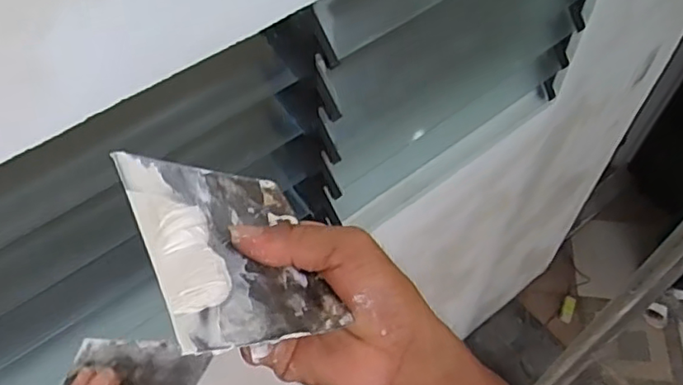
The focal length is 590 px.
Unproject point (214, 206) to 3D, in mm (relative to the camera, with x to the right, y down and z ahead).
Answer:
(-68, 8, 320)

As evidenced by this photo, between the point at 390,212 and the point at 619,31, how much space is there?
2.001 feet

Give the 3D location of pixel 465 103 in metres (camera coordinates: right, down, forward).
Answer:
(0.234, -0.167, 1.120)

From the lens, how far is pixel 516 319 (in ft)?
8.71

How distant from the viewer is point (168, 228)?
263mm

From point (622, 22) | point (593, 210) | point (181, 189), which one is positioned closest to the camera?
point (181, 189)

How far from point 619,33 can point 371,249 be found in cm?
115.1

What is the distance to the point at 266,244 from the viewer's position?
0.961 ft

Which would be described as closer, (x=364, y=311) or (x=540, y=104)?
(x=364, y=311)

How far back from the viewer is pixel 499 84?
3.775ft

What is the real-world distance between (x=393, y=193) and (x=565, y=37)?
0.45 meters

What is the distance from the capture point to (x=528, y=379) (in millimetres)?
2623

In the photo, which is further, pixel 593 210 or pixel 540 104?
pixel 593 210

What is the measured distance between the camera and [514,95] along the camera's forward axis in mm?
1222

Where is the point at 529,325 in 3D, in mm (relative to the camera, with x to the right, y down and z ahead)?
(858, 609, 2714)

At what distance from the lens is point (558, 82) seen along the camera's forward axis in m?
1.26

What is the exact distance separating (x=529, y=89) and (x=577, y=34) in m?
0.14

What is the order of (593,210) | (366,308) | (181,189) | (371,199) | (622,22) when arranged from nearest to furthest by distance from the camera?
(366,308) < (181,189) < (371,199) < (622,22) < (593,210)

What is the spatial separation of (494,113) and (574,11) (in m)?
0.24

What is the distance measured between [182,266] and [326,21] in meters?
0.46

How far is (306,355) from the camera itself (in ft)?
0.98

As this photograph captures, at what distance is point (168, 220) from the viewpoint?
26.5 cm
